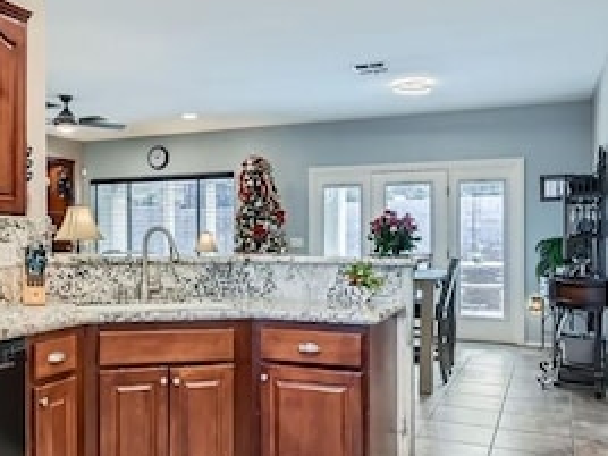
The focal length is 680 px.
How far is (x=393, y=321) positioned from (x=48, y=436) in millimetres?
1732

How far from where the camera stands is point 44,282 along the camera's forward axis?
3.22 m

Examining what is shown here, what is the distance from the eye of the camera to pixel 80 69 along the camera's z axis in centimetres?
564

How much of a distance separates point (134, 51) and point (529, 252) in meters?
4.81

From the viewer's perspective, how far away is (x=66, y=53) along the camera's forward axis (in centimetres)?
515

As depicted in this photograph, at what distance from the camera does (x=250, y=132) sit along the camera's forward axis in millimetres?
8922

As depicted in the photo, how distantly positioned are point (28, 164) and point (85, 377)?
1.09m

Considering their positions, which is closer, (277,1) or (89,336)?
(89,336)

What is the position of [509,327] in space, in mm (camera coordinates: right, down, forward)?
(2168, 1084, 7808)

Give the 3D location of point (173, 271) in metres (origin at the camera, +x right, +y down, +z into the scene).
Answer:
(-0.71, 0.23, 3.59)

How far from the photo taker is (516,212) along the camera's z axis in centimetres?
780

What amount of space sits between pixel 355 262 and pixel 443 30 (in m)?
2.21

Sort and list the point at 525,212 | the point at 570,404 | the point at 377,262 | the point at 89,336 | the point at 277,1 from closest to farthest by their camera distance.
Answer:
the point at 89,336
the point at 377,262
the point at 277,1
the point at 570,404
the point at 525,212

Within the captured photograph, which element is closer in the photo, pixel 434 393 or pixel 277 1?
pixel 277 1

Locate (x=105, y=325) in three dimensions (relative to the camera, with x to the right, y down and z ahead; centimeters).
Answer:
(-89, 43, 293)

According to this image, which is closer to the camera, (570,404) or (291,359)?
(291,359)

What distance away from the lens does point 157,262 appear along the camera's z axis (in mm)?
3539

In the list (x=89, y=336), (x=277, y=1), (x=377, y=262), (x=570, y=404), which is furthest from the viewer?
(x=570, y=404)

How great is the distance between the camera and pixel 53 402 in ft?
8.85

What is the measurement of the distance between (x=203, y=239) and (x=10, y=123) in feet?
5.19

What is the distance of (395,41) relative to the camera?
5.15 meters

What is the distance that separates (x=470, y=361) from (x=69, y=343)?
189 inches

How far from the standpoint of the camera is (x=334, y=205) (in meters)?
8.57
